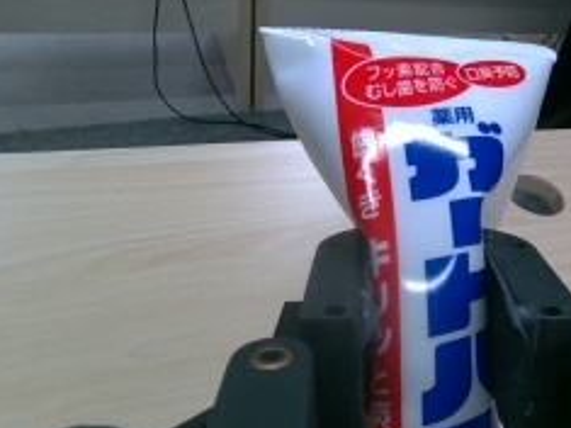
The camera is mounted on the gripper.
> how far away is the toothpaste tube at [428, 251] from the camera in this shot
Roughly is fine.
approx. 8 cm
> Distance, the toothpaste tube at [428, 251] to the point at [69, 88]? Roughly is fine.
approx. 143 cm
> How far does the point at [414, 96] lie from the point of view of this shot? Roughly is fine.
approx. 9 cm
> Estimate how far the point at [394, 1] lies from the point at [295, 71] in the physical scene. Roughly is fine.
approx. 139 cm
